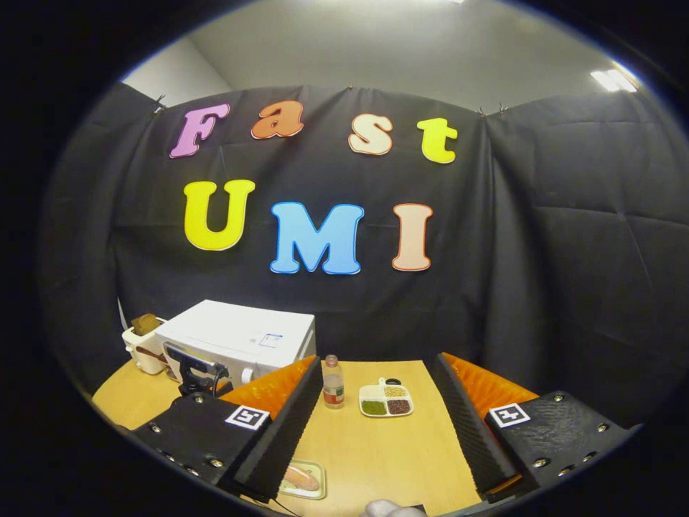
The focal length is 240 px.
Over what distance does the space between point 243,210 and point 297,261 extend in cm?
31.6

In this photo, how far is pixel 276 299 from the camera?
2.855 feet

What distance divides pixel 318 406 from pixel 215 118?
1335 mm

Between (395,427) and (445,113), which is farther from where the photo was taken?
(445,113)

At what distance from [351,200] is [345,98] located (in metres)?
0.573

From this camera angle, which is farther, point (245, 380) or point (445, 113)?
point (445, 113)

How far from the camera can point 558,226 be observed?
53.5cm

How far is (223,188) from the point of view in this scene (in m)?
0.808

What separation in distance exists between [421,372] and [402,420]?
10.33 inches

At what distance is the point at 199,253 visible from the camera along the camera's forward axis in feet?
2.700

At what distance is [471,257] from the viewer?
2.921 feet

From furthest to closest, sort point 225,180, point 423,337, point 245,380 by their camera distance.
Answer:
point 423,337 → point 225,180 → point 245,380

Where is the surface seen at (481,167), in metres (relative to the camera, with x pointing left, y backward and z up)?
(-0.609, -0.842, 0.482)

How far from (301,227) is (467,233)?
0.690 metres

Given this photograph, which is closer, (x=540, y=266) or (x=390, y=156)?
(x=540, y=266)

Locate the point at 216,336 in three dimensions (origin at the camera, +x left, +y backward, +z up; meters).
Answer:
(0.332, -0.490, -0.216)

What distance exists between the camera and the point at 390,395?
0.561 metres

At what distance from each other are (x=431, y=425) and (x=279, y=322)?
537 mm

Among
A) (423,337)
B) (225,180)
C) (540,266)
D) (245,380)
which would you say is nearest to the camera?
(245,380)

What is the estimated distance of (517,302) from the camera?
67.7 cm

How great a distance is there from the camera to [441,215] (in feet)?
2.901

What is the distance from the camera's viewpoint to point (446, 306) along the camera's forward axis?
0.908 metres

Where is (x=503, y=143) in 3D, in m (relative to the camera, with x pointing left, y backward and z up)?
(-0.699, -0.747, 0.613)
